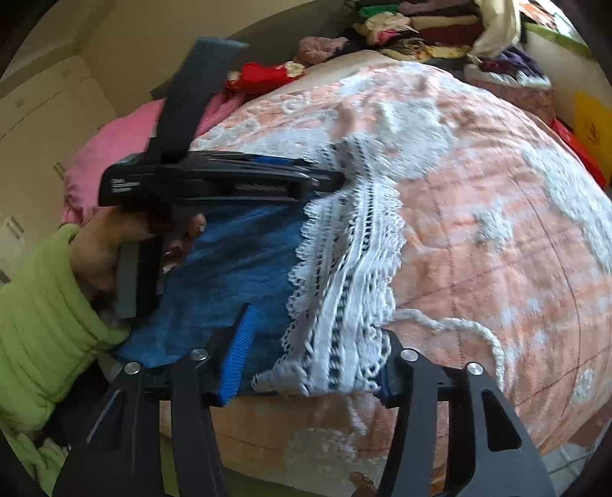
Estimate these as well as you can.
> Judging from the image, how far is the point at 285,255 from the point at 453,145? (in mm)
178 mm
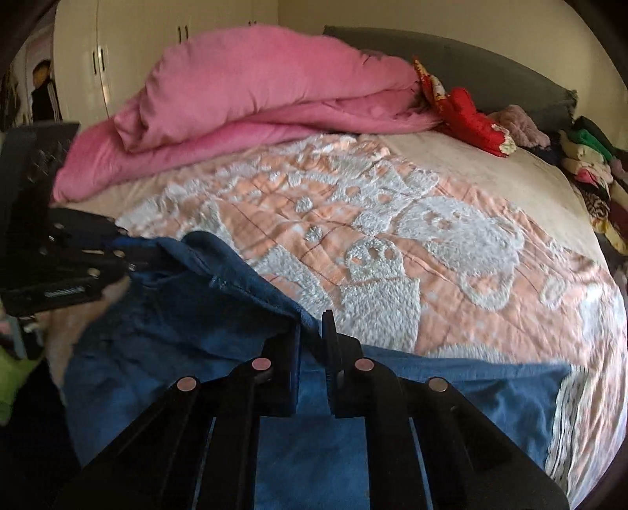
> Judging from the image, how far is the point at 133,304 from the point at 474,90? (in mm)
1876 mm
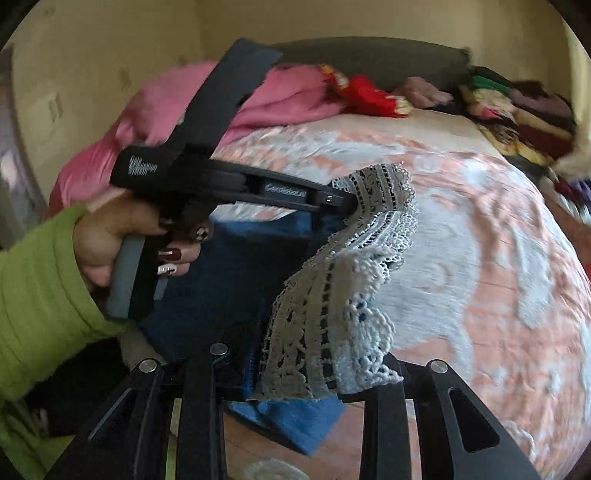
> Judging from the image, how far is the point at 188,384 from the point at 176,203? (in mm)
89 mm
